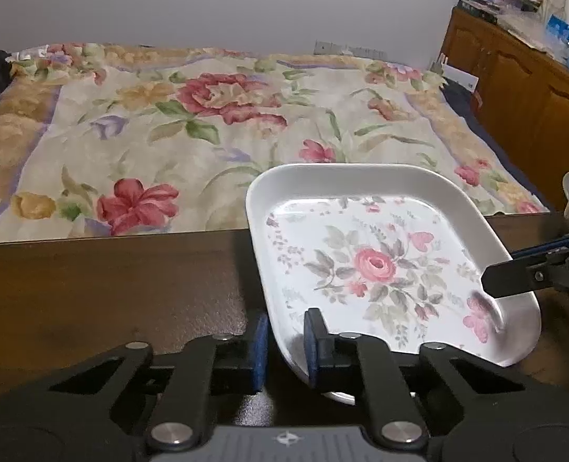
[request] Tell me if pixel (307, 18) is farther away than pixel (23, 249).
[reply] Yes.
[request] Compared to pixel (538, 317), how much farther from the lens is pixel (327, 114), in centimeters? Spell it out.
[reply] Seventy-three centimetres.
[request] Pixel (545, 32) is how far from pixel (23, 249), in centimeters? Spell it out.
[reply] One hundred ninety-eight centimetres.
